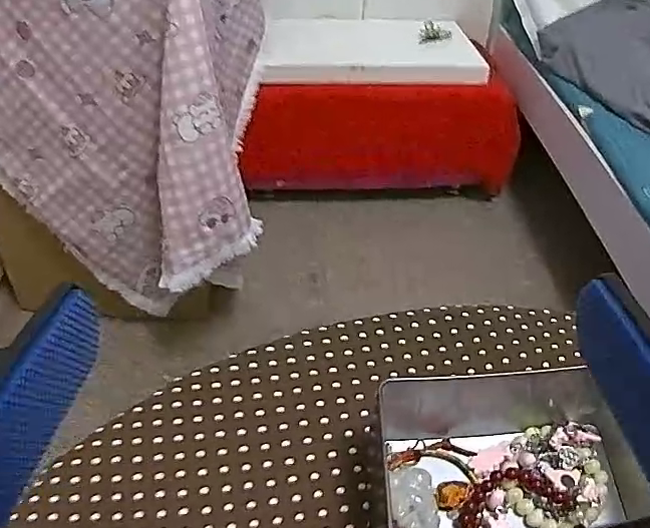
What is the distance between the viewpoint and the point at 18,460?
8.9 cm

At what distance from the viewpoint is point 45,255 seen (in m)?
1.158

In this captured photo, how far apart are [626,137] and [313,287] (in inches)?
29.59

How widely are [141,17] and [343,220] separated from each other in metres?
0.853

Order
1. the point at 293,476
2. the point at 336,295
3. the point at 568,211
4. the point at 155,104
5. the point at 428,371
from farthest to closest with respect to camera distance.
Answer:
the point at 568,211 → the point at 336,295 → the point at 155,104 → the point at 428,371 → the point at 293,476

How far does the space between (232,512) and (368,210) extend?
1.342 m

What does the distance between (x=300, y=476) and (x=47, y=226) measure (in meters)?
0.897

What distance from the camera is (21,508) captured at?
29.7cm

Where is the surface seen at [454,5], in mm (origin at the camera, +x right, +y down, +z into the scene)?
(369, -716, 1606)

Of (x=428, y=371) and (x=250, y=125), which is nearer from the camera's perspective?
(x=428, y=371)

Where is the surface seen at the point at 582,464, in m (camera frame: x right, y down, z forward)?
(0.146, 0.125, 0.330)

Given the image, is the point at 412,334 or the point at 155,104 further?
the point at 155,104

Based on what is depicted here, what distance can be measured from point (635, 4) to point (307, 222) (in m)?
1.031

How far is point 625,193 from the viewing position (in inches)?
41.56

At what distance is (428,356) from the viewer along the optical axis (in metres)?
0.400

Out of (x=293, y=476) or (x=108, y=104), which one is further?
(x=108, y=104)

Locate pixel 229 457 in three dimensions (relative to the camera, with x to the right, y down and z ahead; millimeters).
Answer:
(-53, 112, 340)

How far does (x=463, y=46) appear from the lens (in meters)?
1.502

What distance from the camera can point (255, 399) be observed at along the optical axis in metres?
0.369

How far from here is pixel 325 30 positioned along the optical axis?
5.008 ft

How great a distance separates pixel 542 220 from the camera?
1616mm

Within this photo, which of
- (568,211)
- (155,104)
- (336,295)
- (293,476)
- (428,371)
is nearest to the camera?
(293,476)

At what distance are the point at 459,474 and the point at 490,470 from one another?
0.017 meters
